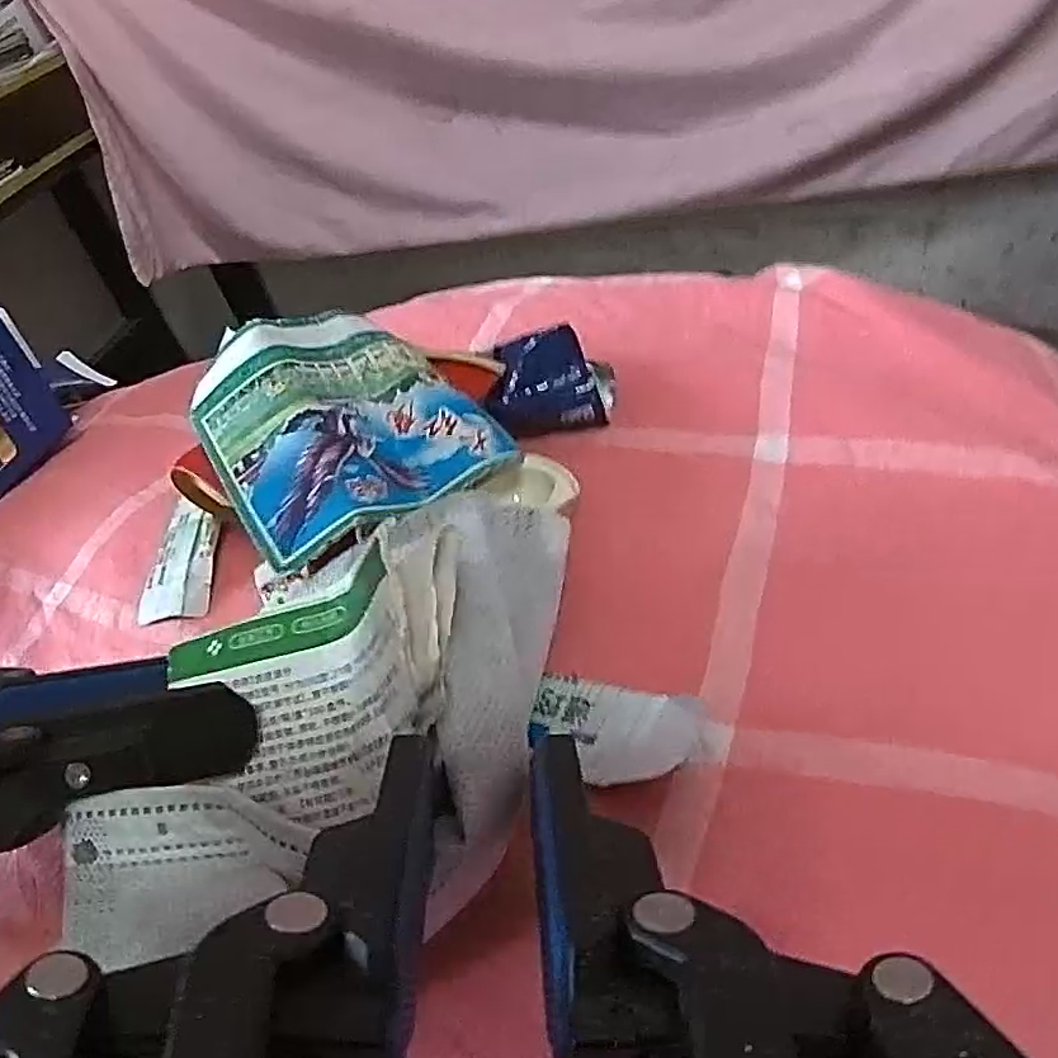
The blue wrapper @ (548, 390) has a width of 2.9 centimetres.
The camera sees the blue wrapper @ (548, 390) at a depth of 22.3 centimetres.
